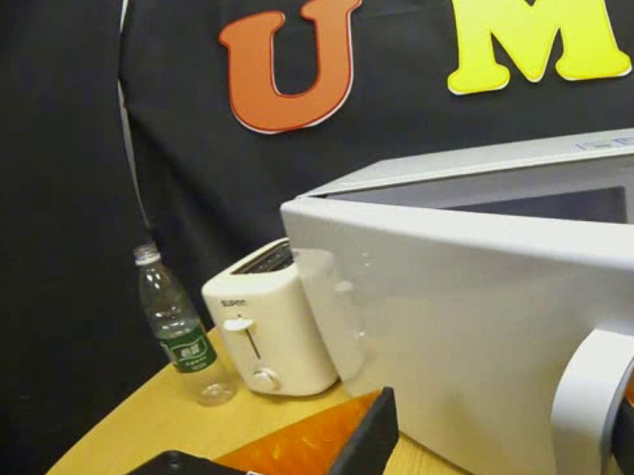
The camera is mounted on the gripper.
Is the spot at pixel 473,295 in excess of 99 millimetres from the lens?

Yes.

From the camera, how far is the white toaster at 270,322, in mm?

430 millimetres.

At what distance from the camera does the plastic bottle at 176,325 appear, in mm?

452 millimetres.

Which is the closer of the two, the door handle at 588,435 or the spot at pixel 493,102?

The door handle at 588,435.

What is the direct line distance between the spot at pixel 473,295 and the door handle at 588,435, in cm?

8.2 centimetres.

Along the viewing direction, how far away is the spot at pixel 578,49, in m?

0.564 metres.

